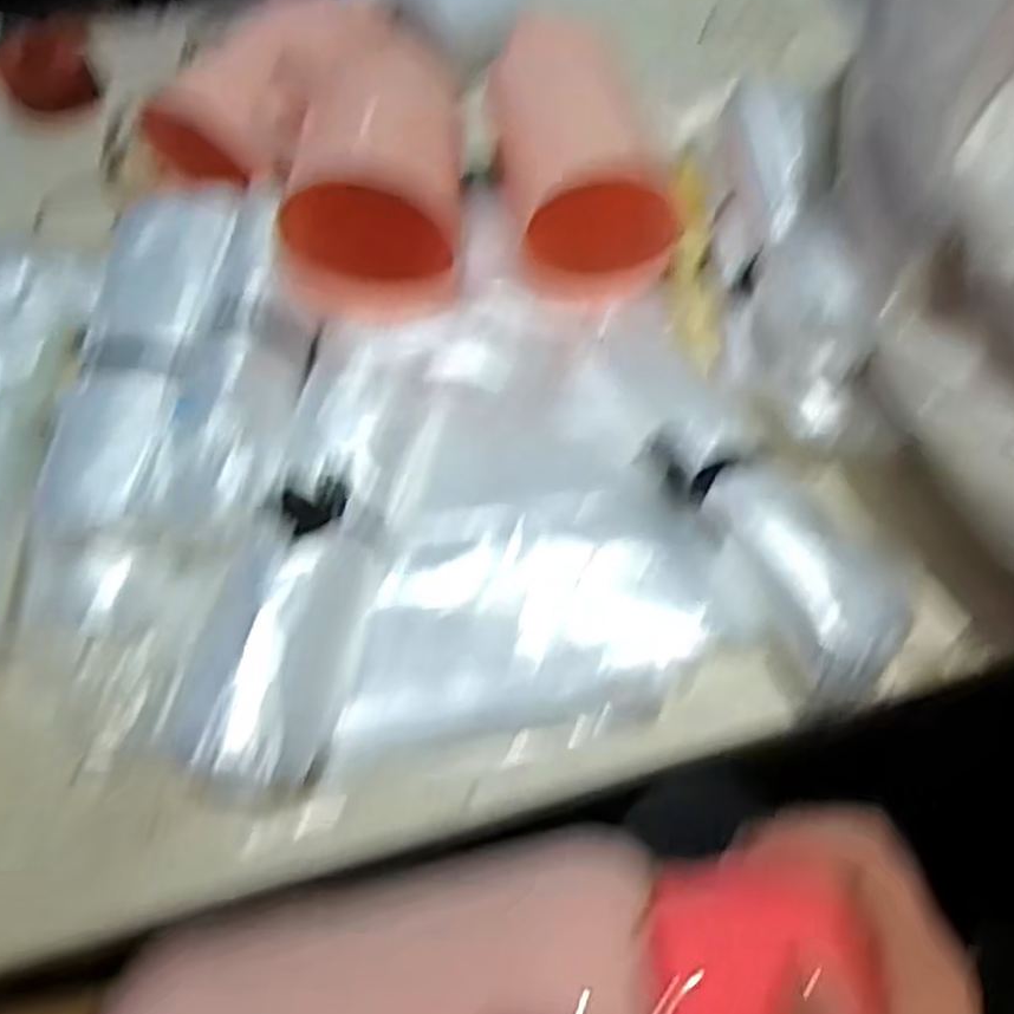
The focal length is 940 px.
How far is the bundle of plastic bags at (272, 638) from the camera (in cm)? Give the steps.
Endpoints: (333, 479), (228, 793)
Real span ≈ 20.3 cm
Span in pixels = √((333 − 228)² + (793 − 479)²) = 331 px
Depth = focal length × real span ÷ span in pixels = 940 × 20.3 ÷ 331 = 57.6 cm
